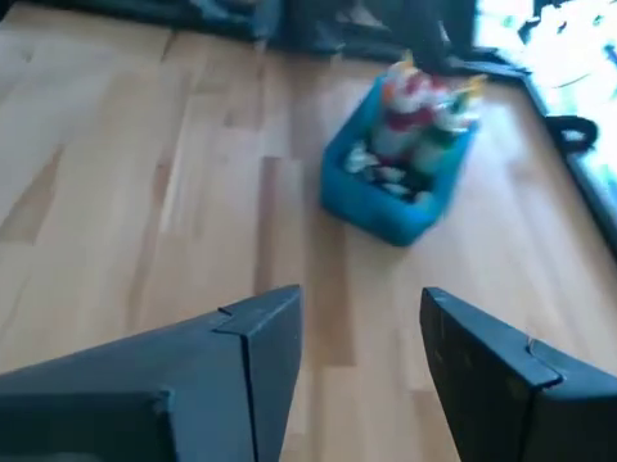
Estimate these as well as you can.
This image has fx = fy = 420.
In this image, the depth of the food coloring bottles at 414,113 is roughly 42.6 centimeters.
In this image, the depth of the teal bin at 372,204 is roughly 38.9 centimeters.
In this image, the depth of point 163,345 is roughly 6.3 centimeters.
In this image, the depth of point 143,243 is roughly 37.5 centimeters.
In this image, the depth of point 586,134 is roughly 57.3 centimeters.
